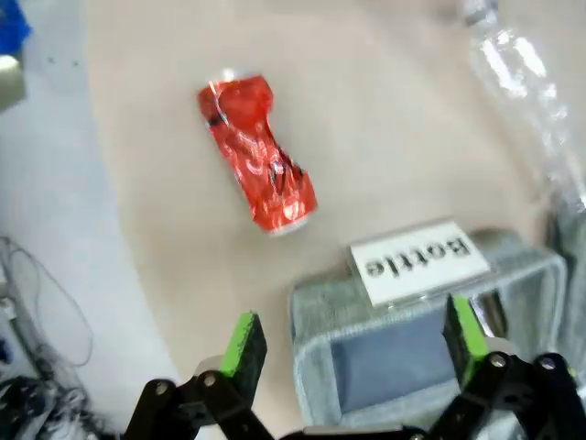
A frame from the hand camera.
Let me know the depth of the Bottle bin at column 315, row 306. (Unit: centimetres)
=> 27.2 centimetres.
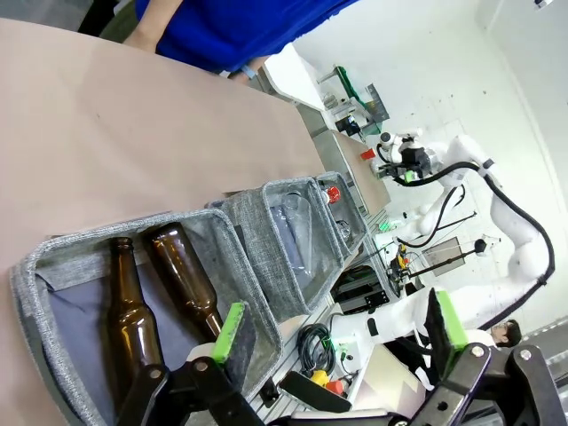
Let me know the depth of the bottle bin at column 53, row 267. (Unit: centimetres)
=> 25.7 centimetres.
